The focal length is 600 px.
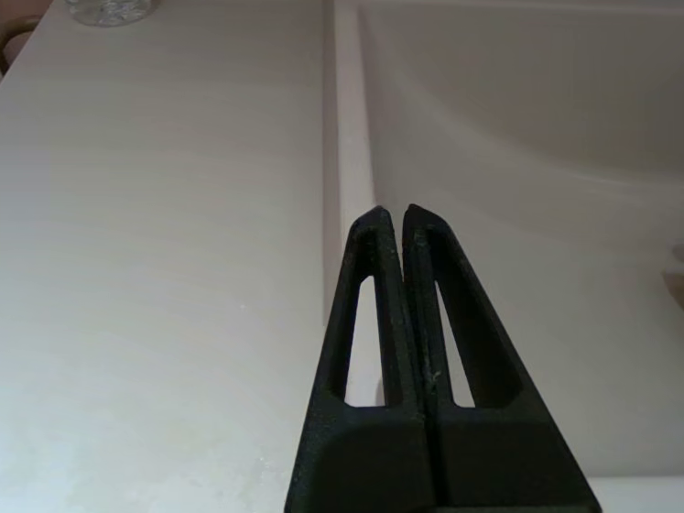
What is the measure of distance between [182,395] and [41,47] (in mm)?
331

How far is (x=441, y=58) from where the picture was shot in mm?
428

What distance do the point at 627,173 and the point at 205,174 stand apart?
333 millimetres

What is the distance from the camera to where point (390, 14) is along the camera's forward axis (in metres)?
0.411

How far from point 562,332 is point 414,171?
0.146 metres

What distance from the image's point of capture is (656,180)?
0.478 metres

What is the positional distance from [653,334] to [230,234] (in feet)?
0.900

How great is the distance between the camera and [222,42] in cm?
47.5

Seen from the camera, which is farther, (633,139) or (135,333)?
(633,139)

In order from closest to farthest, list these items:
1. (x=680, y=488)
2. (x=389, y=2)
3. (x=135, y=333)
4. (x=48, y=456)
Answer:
1. (x=680, y=488)
2. (x=48, y=456)
3. (x=135, y=333)
4. (x=389, y=2)

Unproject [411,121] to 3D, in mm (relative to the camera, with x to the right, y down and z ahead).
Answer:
(51, -99, 437)

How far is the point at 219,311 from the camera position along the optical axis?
0.991 feet

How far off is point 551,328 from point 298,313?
0.172m

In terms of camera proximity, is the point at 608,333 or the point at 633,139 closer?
the point at 608,333

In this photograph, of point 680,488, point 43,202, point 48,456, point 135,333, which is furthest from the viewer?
point 43,202

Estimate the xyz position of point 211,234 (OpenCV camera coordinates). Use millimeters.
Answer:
(-74, -12, 335)

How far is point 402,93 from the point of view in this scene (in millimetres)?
435

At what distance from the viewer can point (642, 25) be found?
16.24 inches

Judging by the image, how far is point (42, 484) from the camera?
241mm

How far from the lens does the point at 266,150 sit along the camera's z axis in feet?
1.270

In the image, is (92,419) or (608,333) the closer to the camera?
(92,419)

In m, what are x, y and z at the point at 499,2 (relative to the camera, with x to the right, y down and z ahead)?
(0.109, -0.176, 0.409)

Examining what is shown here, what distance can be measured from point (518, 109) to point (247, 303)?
27.0cm
